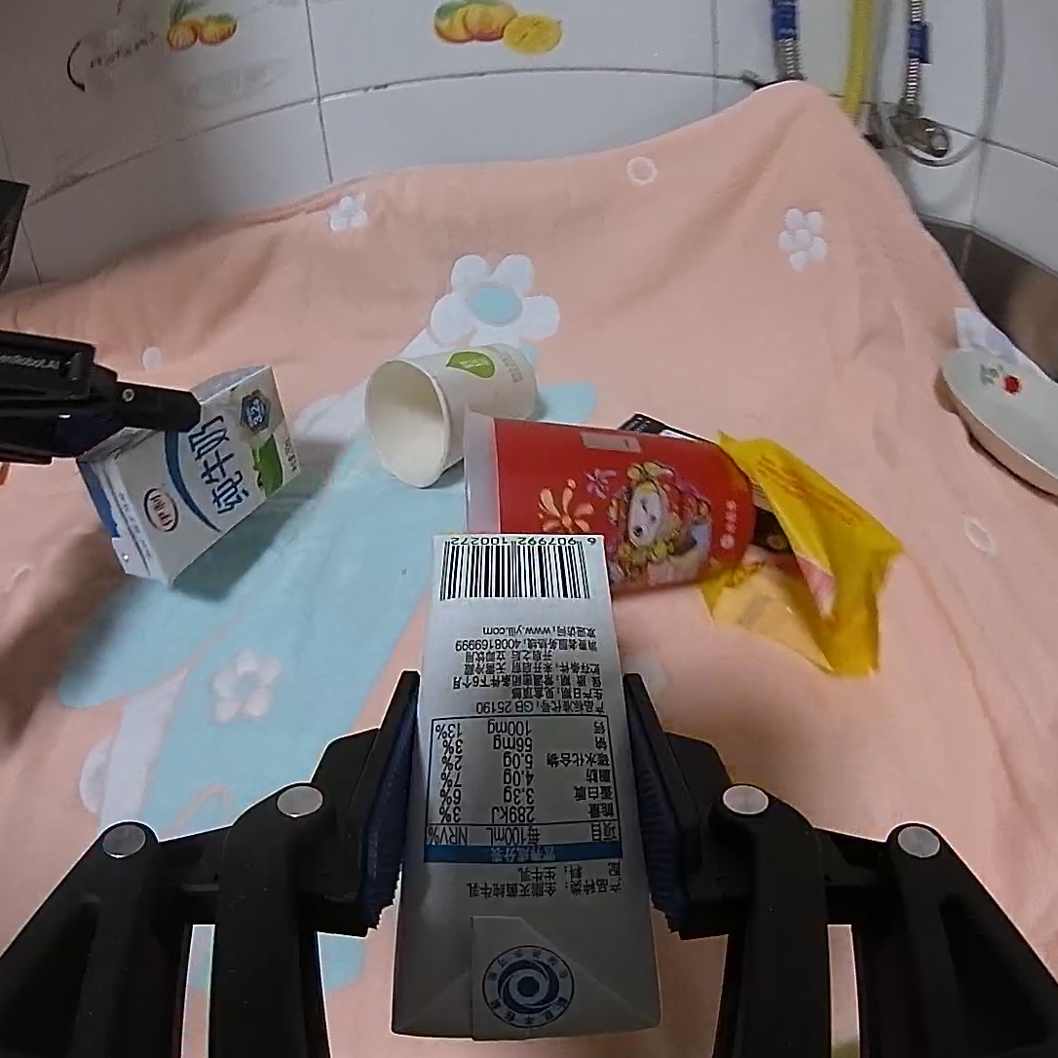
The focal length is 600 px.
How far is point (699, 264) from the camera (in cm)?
40.0
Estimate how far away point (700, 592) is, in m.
0.259
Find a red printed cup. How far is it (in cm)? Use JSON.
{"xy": [671, 507], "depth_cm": 22.1}
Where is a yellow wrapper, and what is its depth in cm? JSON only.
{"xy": [845, 542], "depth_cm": 18.2}
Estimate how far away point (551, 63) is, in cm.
36.2
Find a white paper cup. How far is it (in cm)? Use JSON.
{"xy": [417, 401], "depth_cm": 31.8}
